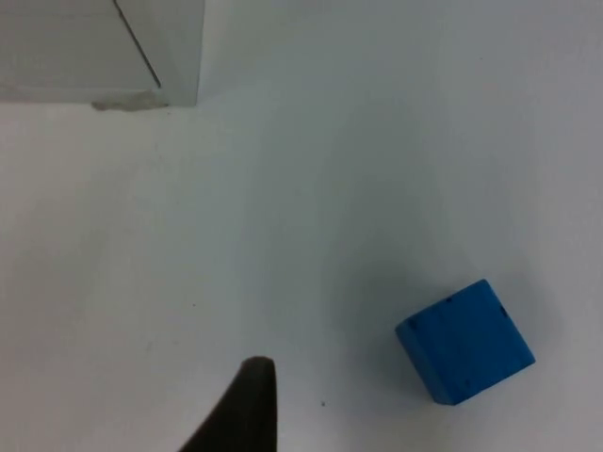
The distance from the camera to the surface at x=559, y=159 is 14.8 in.
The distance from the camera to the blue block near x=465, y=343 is 11.9 in.
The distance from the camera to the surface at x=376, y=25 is 16.1 in.
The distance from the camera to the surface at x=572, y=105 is 15.2 in.
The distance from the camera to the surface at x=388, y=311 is 14.0 in.
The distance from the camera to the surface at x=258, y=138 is 15.4 in.
